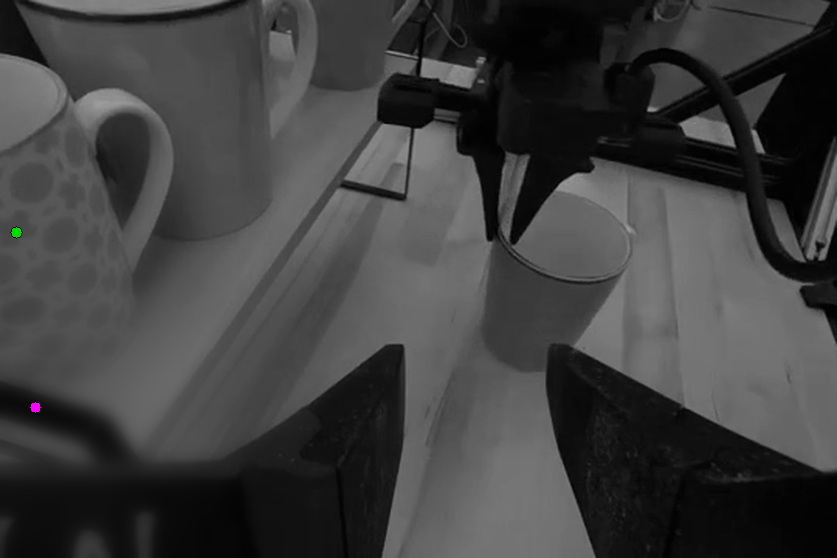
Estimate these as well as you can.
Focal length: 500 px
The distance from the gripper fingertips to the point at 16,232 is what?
Around 14.6 cm

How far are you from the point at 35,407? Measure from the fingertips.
Around 15.3 cm

